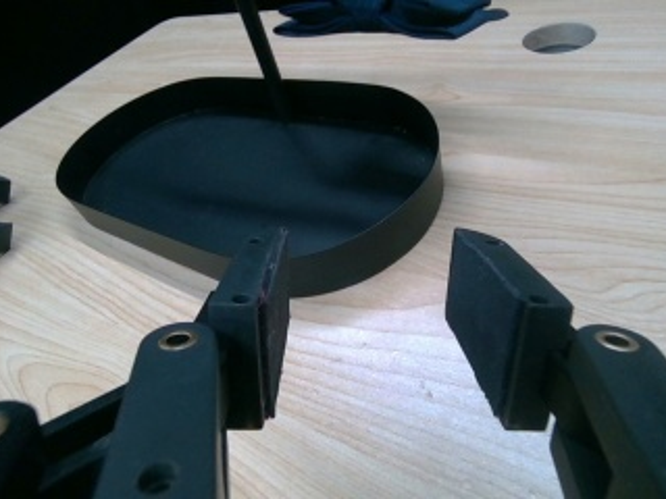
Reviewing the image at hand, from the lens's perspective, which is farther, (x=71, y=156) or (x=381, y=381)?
(x=71, y=156)

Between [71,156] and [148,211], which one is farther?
[71,156]

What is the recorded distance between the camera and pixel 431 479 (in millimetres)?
156

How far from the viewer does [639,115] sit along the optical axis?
25.5cm

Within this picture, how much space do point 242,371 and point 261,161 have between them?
25.9 centimetres

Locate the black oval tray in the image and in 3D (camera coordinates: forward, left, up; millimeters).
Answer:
[419,208], at (219, -42, 20)

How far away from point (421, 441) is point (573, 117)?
0.696 ft

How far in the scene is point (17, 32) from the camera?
1009mm

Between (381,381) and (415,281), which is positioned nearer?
(381,381)

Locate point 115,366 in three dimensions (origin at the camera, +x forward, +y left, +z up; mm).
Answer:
(227, 110, -59)

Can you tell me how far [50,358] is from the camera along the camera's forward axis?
0.797 feet

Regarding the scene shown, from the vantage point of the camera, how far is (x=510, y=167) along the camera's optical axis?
0.252 meters

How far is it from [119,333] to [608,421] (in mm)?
240

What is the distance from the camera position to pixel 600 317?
0.589 feet

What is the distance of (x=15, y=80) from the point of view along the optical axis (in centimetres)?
102.7

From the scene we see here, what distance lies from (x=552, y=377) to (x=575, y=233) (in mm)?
158

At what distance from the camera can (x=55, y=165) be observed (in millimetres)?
414

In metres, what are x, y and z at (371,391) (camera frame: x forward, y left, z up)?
(0.184, -0.016, -0.058)
